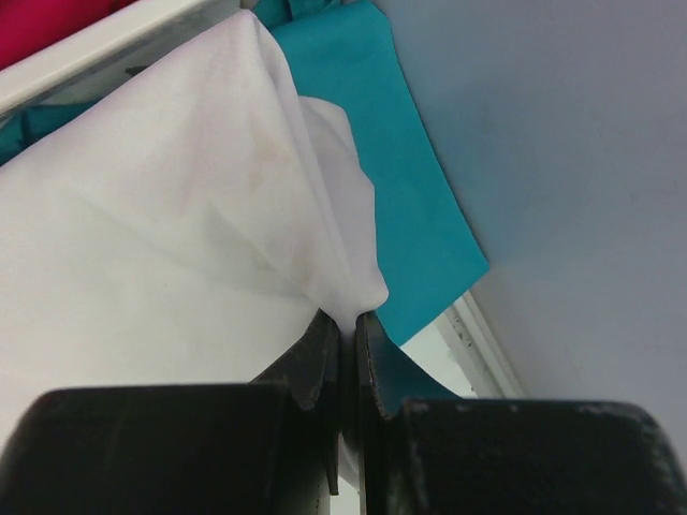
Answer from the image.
I need to know if the point at 52,191 is closer than 10 centimetres to the camera. Answer yes or no. -> No.
How much distance lies between the point at 510,25 and the point at 377,60, point to point? -> About 8.6 centimetres, straight-line.
What's the z-distance of the point at 468,193 from the camera? -> It's roughly 26.0 centimetres from the lens.
How far from the camera would you say the point at 404,121 is? -> Around 25.1 centimetres.
depth from camera for the point at 428,137 -> It's about 26.0 centimetres away.
Which is the more faraway one, the point at 377,60 or the point at 510,25? -> The more distant is the point at 377,60.
Checking: how far is the point at 103,237 from my camera right now? -> I'd say 17.3 centimetres.
